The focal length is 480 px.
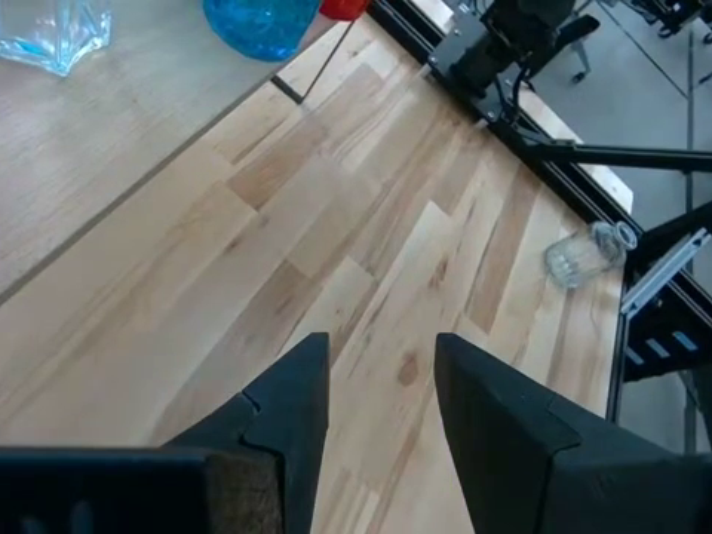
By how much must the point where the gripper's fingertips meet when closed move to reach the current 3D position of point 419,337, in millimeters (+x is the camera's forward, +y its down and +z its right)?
(358, 48, 53)

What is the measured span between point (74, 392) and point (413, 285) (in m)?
0.310

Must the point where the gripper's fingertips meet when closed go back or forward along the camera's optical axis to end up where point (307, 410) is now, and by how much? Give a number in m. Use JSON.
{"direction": "back", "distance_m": 0.037}

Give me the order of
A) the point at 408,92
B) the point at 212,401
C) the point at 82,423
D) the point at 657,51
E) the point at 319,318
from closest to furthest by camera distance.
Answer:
the point at 82,423 → the point at 212,401 → the point at 319,318 → the point at 408,92 → the point at 657,51

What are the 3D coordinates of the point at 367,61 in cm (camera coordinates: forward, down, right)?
(60.8, -26.0, 1.4)

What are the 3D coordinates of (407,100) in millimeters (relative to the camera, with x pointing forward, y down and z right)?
(619, -214, 65)

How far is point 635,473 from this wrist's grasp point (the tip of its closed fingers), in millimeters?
66

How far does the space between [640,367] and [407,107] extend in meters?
0.625

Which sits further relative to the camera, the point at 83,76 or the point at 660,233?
the point at 660,233

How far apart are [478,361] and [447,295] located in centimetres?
42.8

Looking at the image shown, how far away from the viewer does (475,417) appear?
0.271ft

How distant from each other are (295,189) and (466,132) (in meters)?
0.308

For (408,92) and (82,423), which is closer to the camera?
(82,423)

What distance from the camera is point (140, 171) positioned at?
0.742 ft

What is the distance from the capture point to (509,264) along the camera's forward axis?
589mm

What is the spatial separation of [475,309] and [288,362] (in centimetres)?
46.2

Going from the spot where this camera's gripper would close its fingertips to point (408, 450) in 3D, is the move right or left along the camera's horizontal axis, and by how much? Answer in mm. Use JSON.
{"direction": "right", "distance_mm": 37}

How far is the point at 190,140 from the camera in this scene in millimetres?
251

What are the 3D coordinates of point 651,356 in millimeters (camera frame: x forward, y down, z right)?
(824, 154, 506)

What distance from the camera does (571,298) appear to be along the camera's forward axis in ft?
2.058

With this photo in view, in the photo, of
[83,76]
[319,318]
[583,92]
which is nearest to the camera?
[83,76]

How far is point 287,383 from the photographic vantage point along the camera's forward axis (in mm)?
77

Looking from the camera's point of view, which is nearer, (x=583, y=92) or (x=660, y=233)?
(x=660, y=233)

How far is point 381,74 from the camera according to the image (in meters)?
0.613

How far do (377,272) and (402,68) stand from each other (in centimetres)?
32.2

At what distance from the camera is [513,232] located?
0.622 metres

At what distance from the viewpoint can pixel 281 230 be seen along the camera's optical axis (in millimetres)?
435
